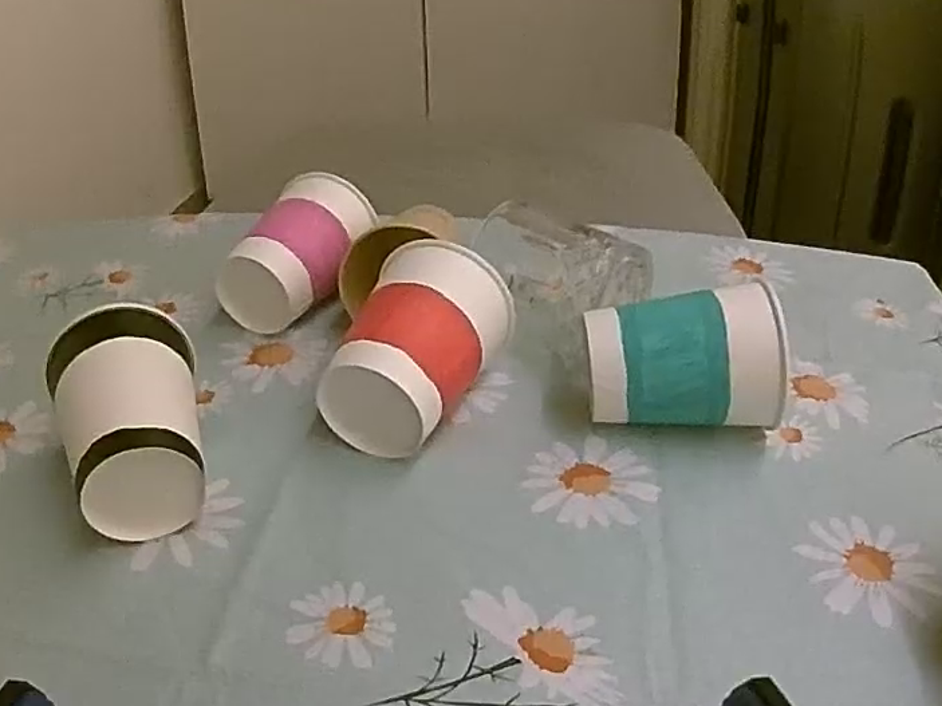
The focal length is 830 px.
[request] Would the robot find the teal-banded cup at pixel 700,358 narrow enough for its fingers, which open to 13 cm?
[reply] yes
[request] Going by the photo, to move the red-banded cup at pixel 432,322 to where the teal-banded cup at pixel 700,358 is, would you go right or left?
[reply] right
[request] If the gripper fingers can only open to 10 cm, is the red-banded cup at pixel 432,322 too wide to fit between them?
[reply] no
